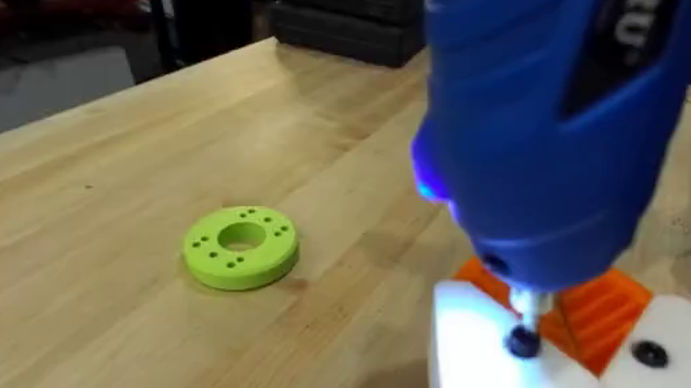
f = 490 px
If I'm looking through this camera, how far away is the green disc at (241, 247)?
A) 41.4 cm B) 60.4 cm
A
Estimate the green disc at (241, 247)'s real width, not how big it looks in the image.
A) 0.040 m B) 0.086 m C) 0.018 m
B
